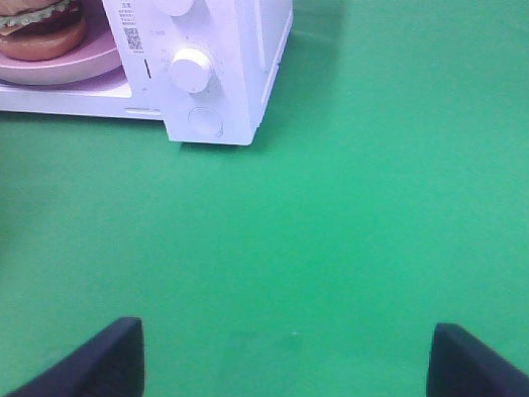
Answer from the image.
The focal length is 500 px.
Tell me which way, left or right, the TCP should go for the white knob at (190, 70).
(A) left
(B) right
(A)
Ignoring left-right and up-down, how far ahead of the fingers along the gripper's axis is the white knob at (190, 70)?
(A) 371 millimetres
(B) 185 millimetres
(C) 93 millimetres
(A)
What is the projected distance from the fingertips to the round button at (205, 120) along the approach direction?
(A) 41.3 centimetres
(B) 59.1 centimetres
(A)
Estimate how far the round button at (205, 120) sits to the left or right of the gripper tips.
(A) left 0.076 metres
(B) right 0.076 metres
(A)
